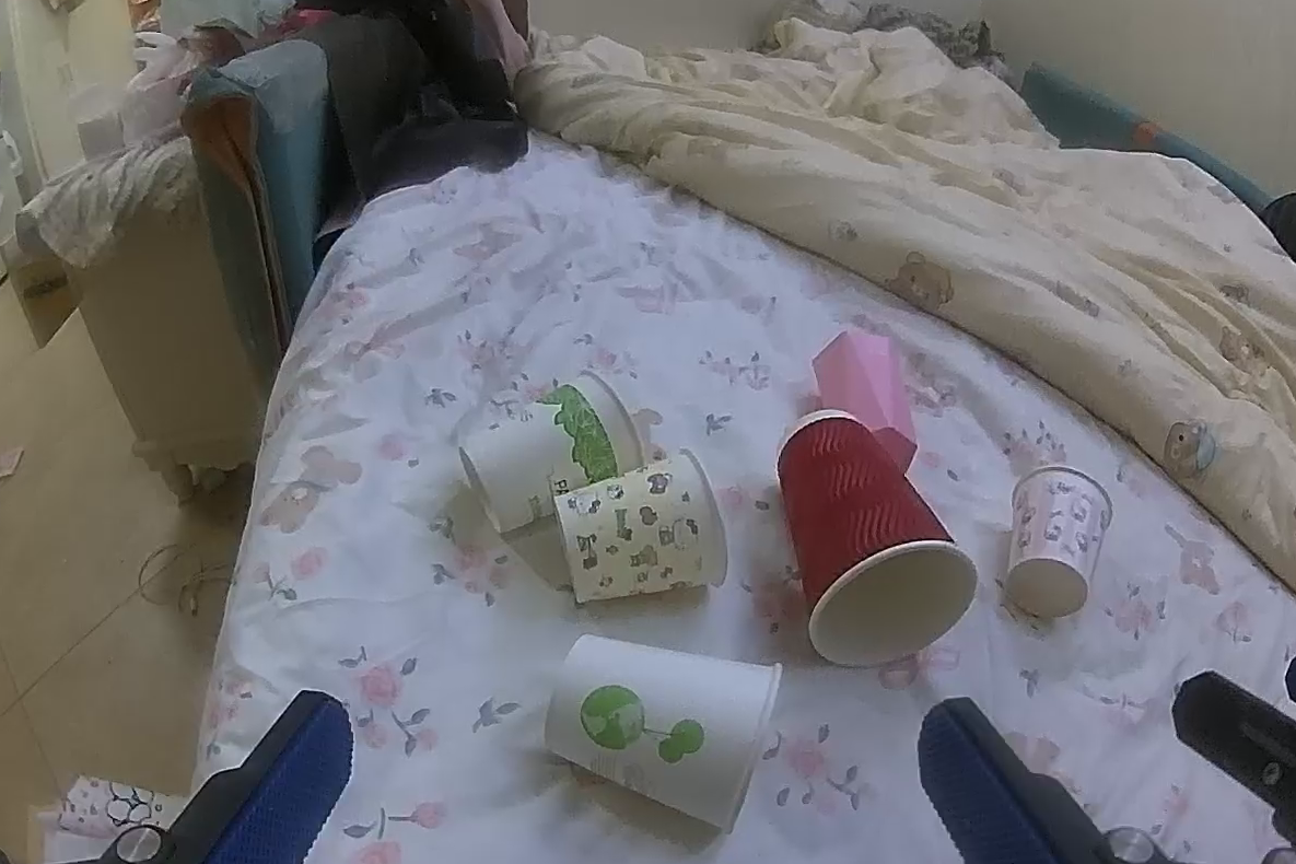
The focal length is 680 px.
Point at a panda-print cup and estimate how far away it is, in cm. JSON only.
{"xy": [640, 533], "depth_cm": 30.6}
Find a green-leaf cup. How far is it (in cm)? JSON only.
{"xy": [551, 456], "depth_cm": 33.8}
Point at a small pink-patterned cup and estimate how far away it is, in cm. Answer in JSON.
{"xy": [1054, 533], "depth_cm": 33.3}
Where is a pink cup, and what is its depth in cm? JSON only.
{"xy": [860, 382], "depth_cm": 42.4}
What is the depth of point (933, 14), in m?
1.279
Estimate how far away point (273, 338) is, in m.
0.521
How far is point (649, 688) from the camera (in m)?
0.245
